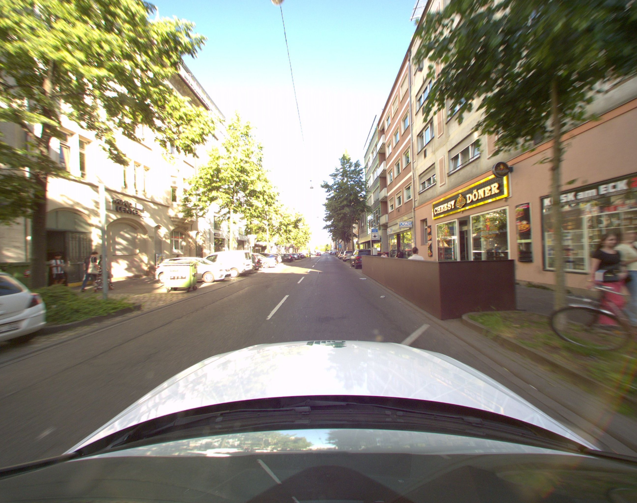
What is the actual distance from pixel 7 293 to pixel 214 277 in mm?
9296

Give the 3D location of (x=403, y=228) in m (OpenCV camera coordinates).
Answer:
(6.80, -1.76, 20.06)

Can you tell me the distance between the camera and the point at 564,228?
6.79m

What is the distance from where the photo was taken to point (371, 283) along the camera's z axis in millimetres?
11032

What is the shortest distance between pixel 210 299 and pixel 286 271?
11199 millimetres

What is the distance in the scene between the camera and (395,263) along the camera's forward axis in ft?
28.4

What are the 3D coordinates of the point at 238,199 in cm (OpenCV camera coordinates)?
(-727, -431, 2044)

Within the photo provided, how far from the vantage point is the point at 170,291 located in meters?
10.4

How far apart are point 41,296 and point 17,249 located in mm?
8495

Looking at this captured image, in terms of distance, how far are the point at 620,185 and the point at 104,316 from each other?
12.8 meters

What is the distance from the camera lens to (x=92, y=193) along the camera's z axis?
1277 centimetres

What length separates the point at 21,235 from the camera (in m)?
9.72

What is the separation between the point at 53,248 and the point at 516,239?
22103mm

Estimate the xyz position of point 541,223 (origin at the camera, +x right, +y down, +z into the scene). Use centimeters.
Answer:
(683, -82, 747)

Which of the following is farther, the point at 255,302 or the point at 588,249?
the point at 255,302

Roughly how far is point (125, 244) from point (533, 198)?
2096 cm

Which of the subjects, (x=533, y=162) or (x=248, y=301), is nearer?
(x=533, y=162)

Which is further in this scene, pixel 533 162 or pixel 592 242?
pixel 592 242

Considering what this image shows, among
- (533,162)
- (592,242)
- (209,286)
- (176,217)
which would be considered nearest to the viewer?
(533,162)

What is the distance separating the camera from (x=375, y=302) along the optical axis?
23.3 feet

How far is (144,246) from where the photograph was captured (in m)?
16.5

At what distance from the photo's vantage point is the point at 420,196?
55.4 feet

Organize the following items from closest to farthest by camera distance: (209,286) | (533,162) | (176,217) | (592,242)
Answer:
(533,162), (592,242), (209,286), (176,217)
